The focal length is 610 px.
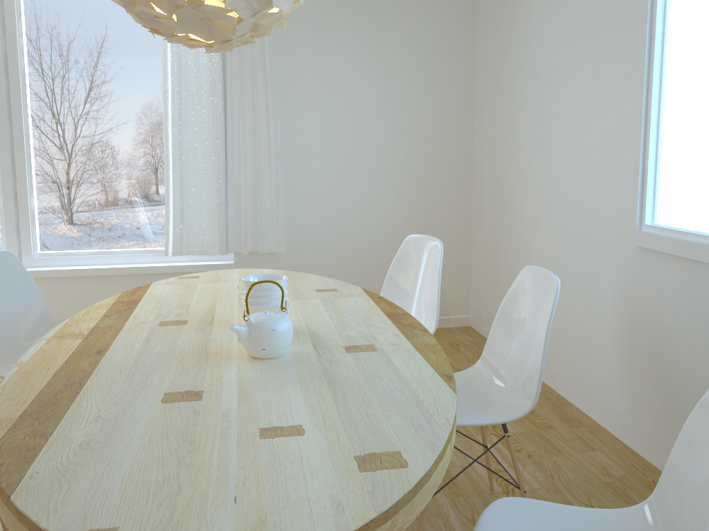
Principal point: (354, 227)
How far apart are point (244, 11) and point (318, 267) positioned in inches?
109

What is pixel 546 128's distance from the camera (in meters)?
3.33

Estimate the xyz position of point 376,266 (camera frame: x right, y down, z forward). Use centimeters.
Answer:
(16, 28, 436)

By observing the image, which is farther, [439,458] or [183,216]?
[183,216]

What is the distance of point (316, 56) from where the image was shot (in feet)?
13.5

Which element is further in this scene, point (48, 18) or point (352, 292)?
point (48, 18)

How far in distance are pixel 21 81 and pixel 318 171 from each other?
6.43 ft

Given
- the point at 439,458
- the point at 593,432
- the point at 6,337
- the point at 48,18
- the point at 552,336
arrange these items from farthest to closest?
the point at 48,18, the point at 552,336, the point at 593,432, the point at 6,337, the point at 439,458

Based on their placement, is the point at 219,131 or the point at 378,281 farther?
the point at 378,281

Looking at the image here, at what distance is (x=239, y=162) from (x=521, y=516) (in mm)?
3065

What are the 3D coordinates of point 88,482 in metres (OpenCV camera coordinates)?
(-0.46, 0.44, 1.06)

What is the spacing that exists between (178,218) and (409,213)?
158cm

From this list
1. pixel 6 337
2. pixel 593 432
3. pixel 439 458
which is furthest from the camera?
pixel 593 432

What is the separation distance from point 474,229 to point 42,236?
116 inches

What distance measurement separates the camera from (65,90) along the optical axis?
3937 millimetres

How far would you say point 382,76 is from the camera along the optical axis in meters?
4.21

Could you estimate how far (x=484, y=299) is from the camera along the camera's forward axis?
426 centimetres

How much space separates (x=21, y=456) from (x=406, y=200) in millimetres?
3403

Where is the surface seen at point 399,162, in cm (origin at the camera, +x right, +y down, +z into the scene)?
(32, -46, 430)

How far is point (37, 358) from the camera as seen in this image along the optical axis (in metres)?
1.69

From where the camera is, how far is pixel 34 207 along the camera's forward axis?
398cm

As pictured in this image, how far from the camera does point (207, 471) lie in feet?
3.58

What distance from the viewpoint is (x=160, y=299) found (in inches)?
93.3
